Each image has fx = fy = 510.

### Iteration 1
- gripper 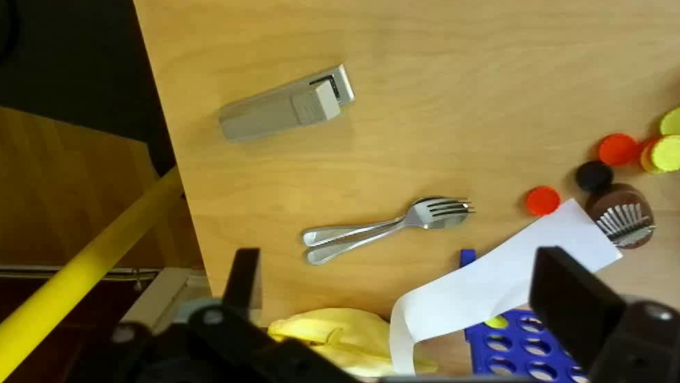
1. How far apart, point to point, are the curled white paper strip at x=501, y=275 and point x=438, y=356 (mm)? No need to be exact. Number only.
169

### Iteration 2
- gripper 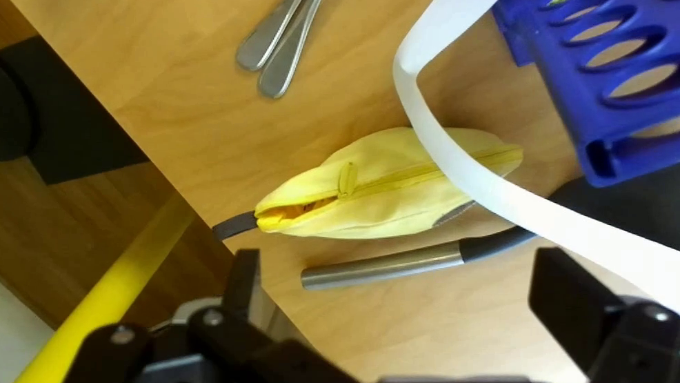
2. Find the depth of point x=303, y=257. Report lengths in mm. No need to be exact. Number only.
502

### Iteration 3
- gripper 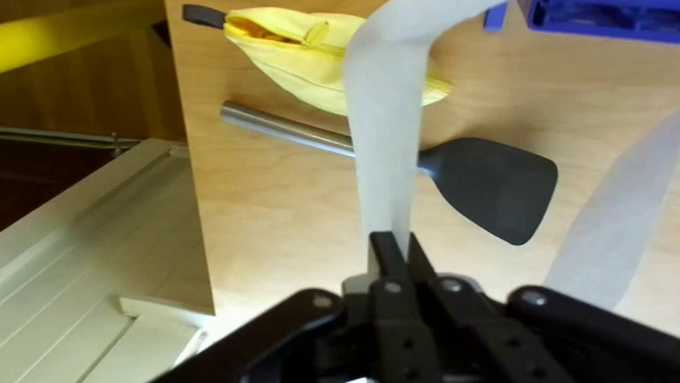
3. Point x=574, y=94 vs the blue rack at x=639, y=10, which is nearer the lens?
blue rack at x=639, y=10
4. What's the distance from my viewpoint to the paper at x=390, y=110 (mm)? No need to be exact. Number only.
179

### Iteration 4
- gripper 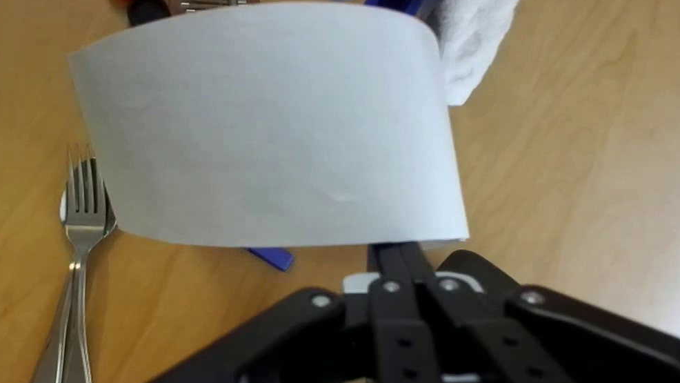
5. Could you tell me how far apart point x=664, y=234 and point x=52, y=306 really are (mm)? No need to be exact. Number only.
519

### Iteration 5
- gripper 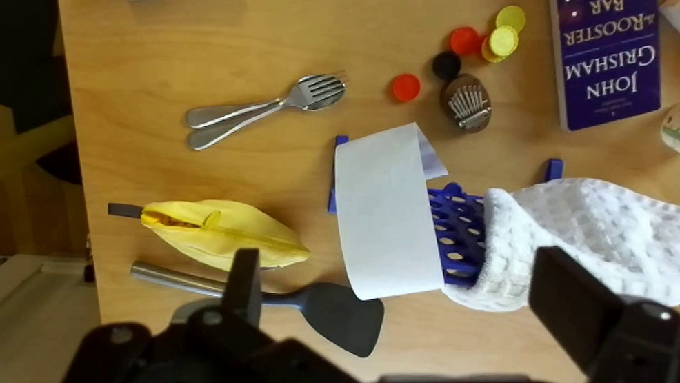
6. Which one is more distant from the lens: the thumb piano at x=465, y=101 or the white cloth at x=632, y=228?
thumb piano
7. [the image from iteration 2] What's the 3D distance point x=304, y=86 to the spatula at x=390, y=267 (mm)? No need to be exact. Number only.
174
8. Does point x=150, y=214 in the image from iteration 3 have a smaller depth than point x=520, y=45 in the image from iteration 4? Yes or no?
No
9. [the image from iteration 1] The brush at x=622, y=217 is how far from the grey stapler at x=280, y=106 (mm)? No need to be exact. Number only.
342
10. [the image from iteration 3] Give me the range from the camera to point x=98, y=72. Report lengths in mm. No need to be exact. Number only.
1473
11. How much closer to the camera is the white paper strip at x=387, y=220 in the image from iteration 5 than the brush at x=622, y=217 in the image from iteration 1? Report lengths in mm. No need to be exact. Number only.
99
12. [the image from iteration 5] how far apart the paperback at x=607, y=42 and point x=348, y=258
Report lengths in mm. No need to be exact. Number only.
380
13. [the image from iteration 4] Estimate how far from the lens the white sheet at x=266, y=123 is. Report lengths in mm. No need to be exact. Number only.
135
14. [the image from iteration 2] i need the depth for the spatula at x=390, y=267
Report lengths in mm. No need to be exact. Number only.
451
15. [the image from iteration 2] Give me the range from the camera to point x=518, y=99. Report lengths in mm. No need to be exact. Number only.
385
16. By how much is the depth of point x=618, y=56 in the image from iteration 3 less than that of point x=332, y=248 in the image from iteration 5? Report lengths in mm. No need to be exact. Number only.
220
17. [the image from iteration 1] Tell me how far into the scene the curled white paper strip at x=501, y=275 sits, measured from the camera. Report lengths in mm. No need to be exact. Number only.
538
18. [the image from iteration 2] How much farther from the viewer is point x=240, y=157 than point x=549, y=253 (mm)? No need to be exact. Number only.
296
